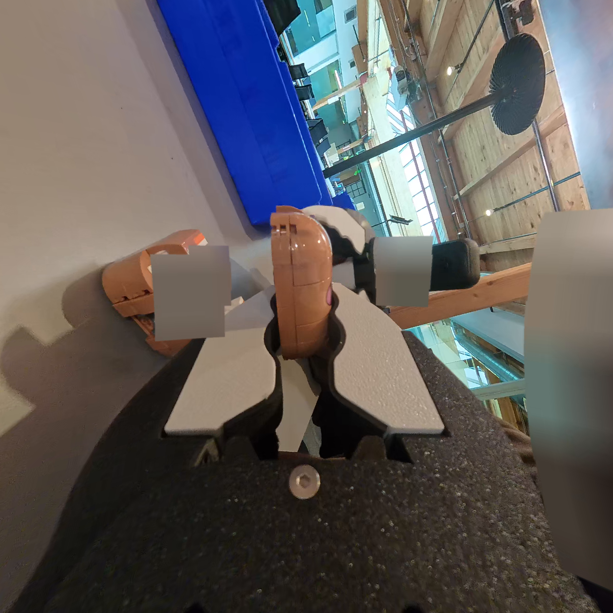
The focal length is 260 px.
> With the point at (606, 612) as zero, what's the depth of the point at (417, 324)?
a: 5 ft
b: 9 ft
a
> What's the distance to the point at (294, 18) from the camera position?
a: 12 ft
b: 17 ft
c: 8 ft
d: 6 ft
c
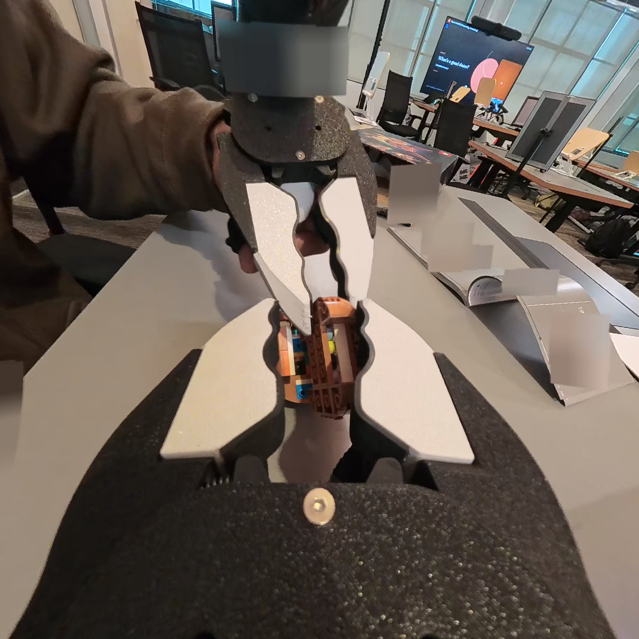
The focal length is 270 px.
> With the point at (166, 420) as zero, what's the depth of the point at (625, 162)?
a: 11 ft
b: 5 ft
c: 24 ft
a
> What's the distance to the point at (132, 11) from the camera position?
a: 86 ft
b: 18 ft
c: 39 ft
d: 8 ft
d
